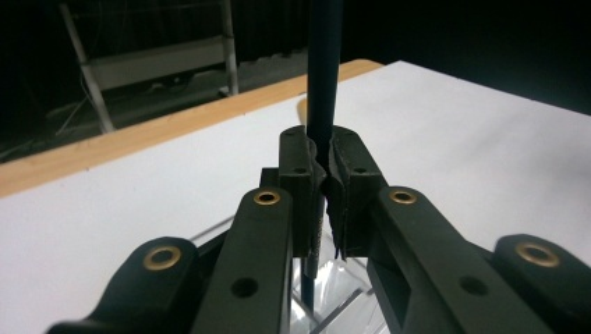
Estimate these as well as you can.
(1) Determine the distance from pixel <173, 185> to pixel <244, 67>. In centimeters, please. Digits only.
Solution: 227.2
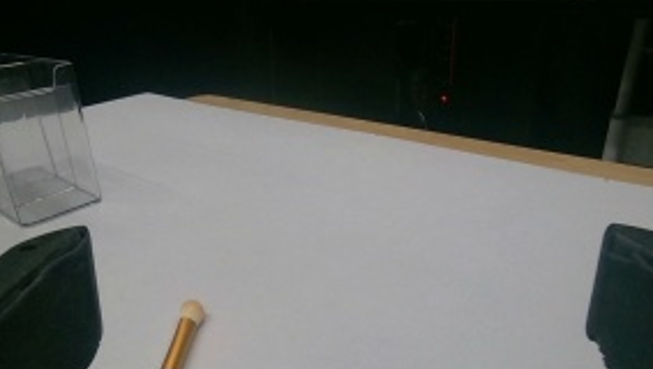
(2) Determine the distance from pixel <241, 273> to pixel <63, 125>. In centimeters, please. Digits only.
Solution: 17.2
